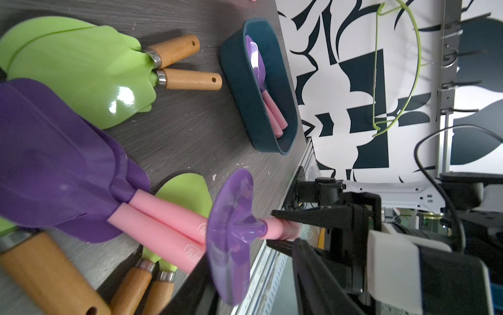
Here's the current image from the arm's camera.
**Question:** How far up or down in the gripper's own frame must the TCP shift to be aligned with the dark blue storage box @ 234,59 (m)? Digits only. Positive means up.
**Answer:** 0.083

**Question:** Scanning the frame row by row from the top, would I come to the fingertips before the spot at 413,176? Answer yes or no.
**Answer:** no

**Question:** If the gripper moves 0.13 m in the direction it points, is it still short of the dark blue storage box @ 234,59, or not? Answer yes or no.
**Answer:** yes

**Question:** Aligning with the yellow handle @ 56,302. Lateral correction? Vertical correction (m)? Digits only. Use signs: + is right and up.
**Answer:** -0.128, -0.044

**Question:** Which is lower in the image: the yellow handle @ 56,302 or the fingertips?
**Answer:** the yellow handle @ 56,302

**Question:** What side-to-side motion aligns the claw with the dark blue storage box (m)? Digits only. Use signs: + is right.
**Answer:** -0.034

